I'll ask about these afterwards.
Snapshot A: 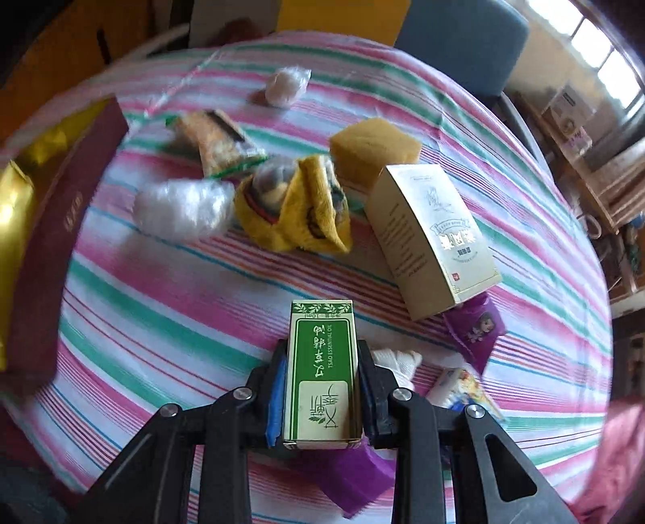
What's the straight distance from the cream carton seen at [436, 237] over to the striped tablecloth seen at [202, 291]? 155 millimetres
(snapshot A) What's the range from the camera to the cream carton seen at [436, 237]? 139 millimetres
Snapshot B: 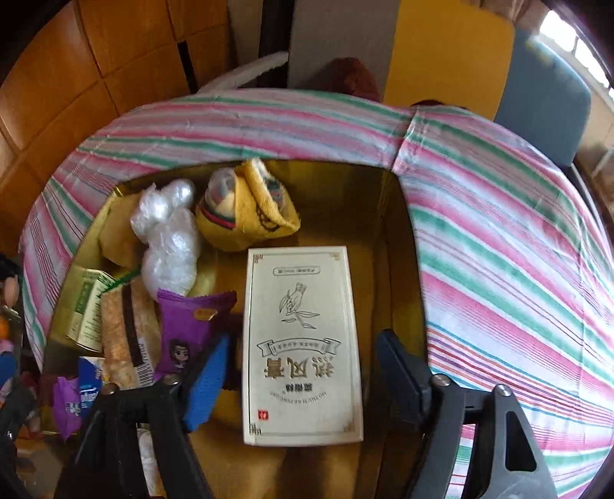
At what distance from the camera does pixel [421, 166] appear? 239 millimetres
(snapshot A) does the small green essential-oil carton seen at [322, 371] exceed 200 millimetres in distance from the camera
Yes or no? No
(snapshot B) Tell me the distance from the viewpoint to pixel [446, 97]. 502 millimetres
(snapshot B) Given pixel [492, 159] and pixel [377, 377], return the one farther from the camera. Pixel [492, 159]
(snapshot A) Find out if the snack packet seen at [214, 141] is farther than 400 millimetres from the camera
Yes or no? No
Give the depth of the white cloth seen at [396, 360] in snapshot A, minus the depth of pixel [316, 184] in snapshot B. -36 millimetres
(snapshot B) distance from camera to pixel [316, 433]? 84 millimetres
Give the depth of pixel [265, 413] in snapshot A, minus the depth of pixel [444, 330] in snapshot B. -88 millimetres
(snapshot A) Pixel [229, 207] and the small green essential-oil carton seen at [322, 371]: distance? 117 millimetres
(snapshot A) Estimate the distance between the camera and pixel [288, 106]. 218 millimetres
